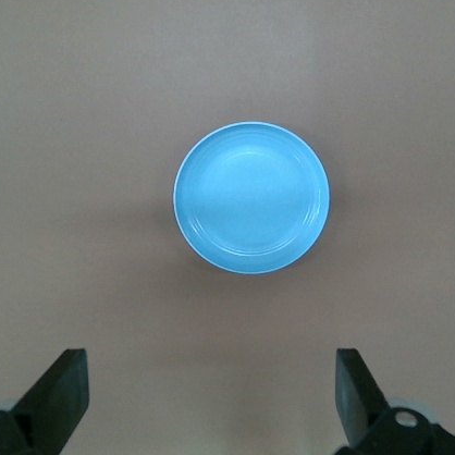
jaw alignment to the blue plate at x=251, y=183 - Right: 2.6 cm, up: 4.8 cm.
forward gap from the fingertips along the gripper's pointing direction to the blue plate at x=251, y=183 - 39.2 cm.
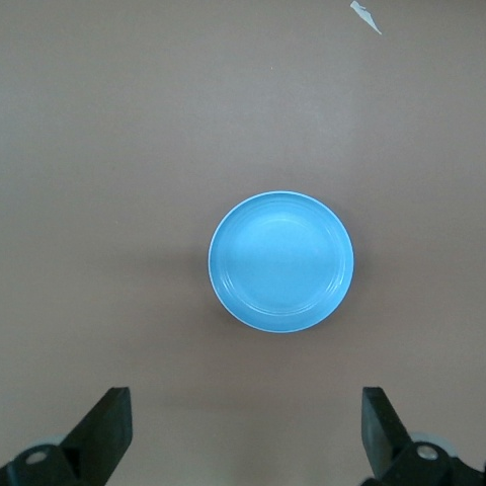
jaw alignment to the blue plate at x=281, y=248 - Right: 2.3 cm, up: 2.7 cm.
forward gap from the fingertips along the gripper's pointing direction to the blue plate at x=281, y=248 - 38.8 cm.
